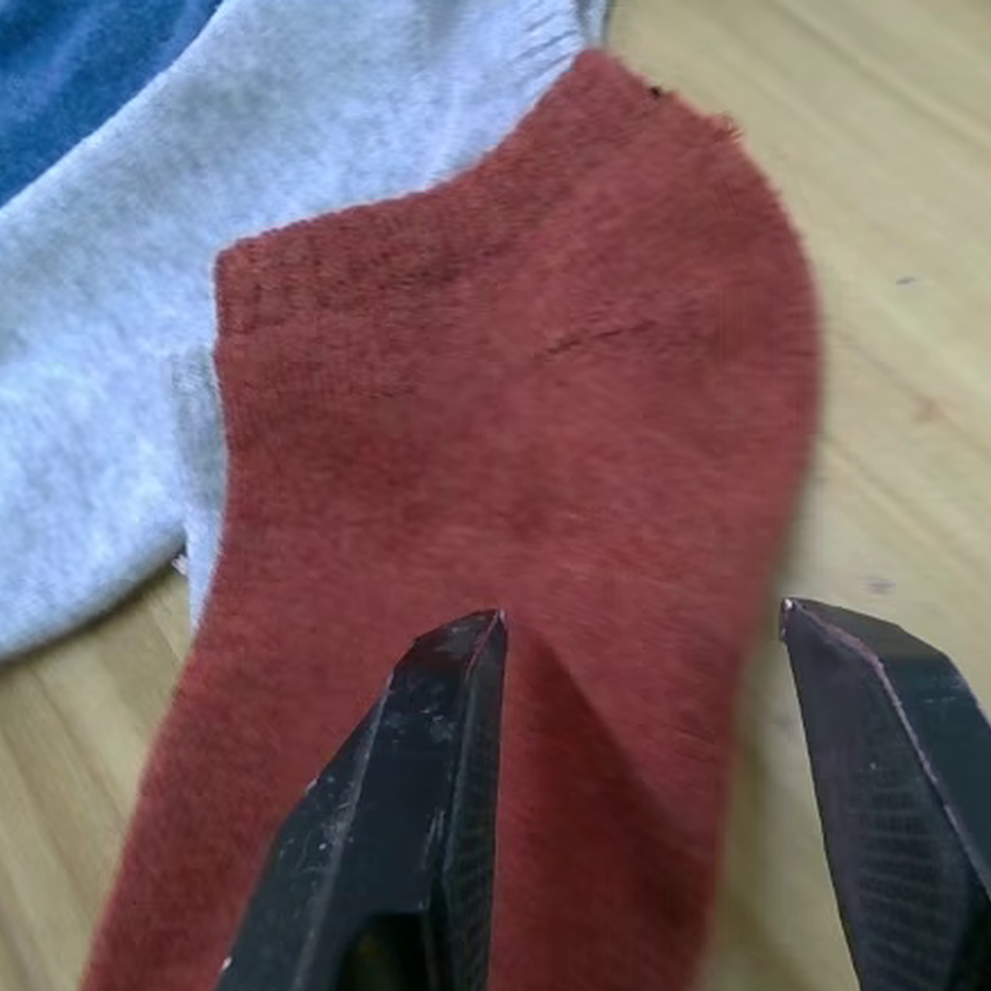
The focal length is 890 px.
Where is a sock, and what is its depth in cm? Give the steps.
Pixel: (516, 385)
Edges: (225, 547), (744, 651)
Span in pixels = sqrt((744 - 225)^2 + (651 - 547)^2) = 529 px
Real span: about 7.2 cm
Distance from the camera = focal length * real span / span in pixels = 890 * 7.2 / 529 = 12.1 cm
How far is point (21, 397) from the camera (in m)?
0.153
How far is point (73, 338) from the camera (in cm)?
15.6
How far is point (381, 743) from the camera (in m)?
0.071
